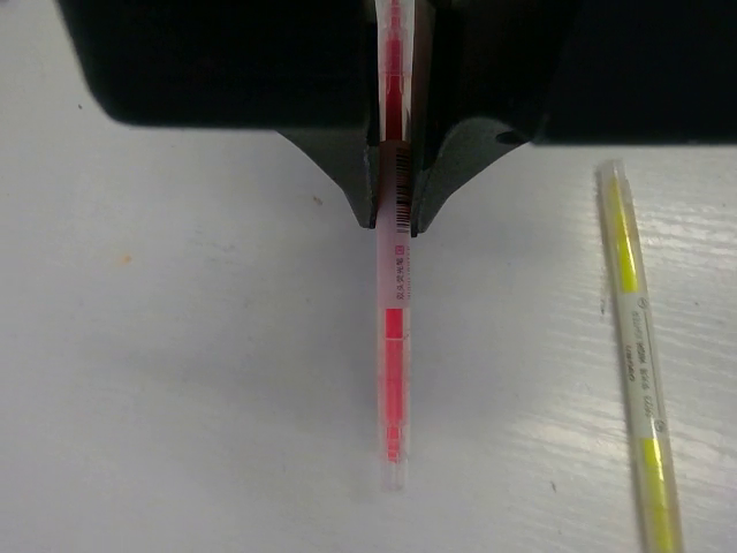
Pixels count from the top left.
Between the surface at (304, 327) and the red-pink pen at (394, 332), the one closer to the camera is the red-pink pen at (394, 332).
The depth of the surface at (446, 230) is 0.19 meters.
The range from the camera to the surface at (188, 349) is 0.21 meters.
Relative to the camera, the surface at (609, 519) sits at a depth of 0.15 meters.
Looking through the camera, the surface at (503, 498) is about 0.16 meters away.
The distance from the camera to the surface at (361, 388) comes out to 0.18 meters.
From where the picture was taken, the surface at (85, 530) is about 0.20 meters away.
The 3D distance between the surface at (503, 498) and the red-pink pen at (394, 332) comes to 0.08 meters.
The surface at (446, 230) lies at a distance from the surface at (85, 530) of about 0.21 meters.
